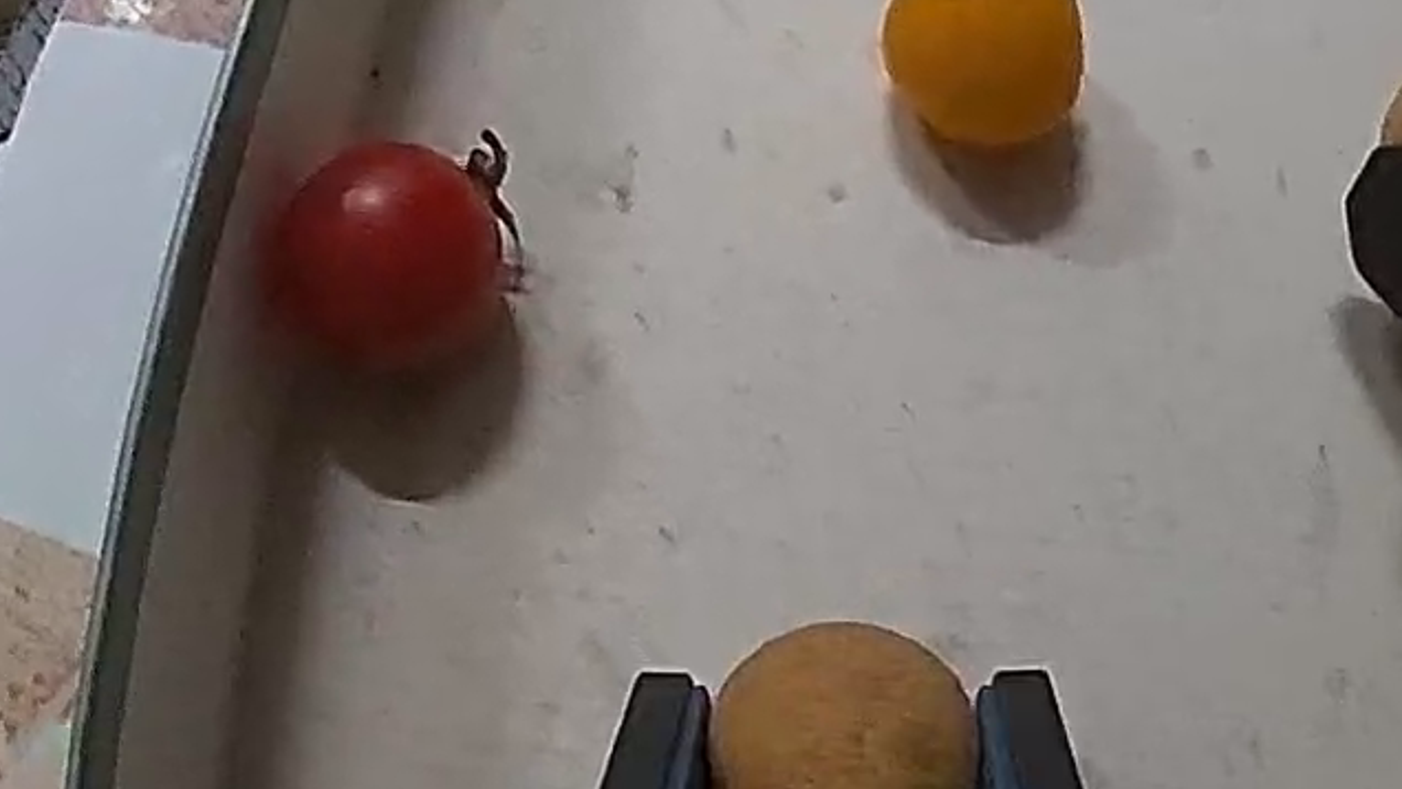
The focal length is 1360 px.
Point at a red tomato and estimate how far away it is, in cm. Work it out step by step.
Position in the image: (386, 245)
Opposite edges: (381, 141), (395, 370)
Size in the image = sqrt((395 - 381)**2 + (370 - 141)**2) = 229 px
True size ~ 2.2 cm
Distance from the camera = focal length * true size / size in the image = 1360 * 2.2 / 229 = 13.1 cm
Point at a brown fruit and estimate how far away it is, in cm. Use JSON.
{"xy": [838, 732], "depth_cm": 10.7}
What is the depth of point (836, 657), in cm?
11.2
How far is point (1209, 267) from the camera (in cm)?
14.9
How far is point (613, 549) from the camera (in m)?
0.134
